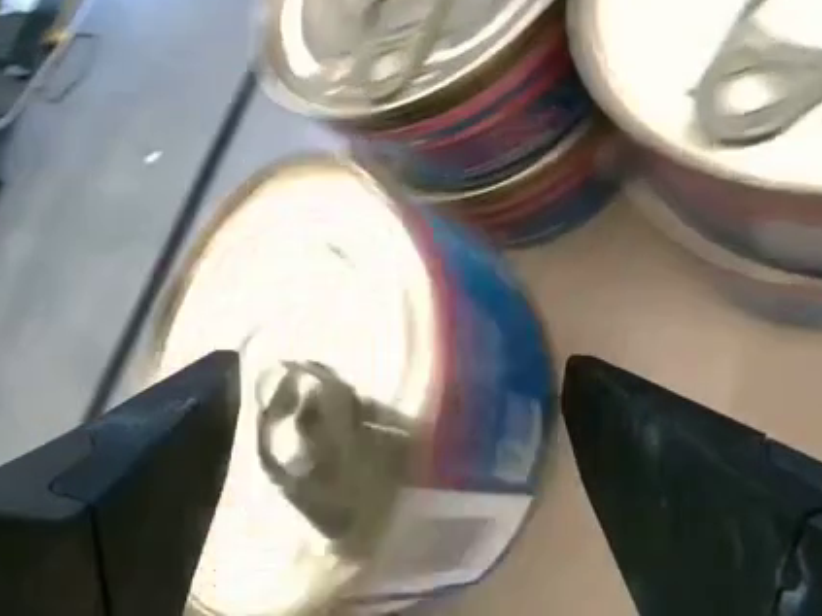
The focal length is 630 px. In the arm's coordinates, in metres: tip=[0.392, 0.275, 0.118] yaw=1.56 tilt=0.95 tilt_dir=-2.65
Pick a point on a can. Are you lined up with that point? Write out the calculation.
Can: pixel (360, 383)
Going straight down, the gripper lands at: (403, 381)
Gap right in the image ≈ -0.006 m
Gap up in the image ≈ 0.000 m
Image right, in the arm's axes = (cos(yaw), sin(yaw)) = (cos(1.56), sin(1.56)) = (0.011, 1.000)
Image up, in the arm's axes = (-sin(yaw), cos(yaw)) = (-1.000, 0.011)
Move = gap right × image right + gap up × image up = -0.006 × (0.011, 1.000) + 0.000 × (-1.000, 0.011) = (0.000, -0.006) m
Target = tip + move = (0.392, 0.275) + (0.000, -0.006) = (0.392, 0.269) m
Distance to move = √(0.000² + (-0.006)²) = 0.006 m
Lined up (within 0.02 m)? 0.006 < 0.02, so yes
